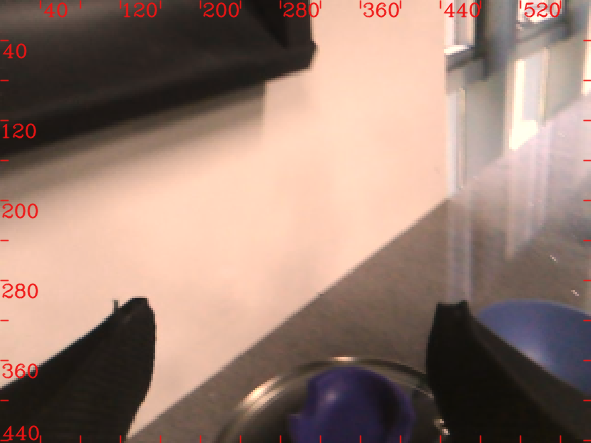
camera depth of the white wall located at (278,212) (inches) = 20.8
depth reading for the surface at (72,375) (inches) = 3.0
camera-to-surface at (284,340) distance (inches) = 21.5
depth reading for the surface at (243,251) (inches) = 19.7
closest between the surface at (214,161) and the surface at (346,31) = surface at (214,161)
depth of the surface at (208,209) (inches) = 17.9
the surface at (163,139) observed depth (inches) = 15.9
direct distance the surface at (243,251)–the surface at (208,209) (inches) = 2.9
